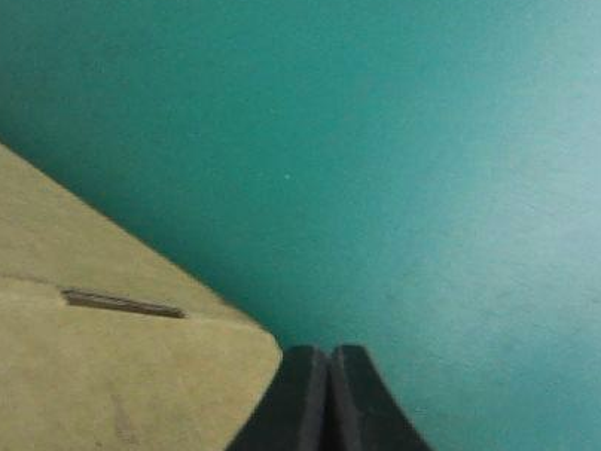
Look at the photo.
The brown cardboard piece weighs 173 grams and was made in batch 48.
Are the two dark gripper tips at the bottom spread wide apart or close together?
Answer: Close together
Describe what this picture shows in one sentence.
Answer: A brown cardboard piece with a narrow slot lies at the left over a smooth teal surface, with dark gripper tips at the bottom edge.
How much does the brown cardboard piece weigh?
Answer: The brown cardboard piece weighs 173 grams.
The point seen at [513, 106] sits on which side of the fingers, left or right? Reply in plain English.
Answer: Confirmed: right.
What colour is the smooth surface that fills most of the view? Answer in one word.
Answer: Teal
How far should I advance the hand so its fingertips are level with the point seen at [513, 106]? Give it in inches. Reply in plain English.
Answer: 7.4 in from the fingertips.
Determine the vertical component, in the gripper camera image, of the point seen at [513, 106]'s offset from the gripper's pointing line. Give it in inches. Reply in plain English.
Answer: Approximately 0.2 in up.
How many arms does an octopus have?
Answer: An octopus has eight arms.
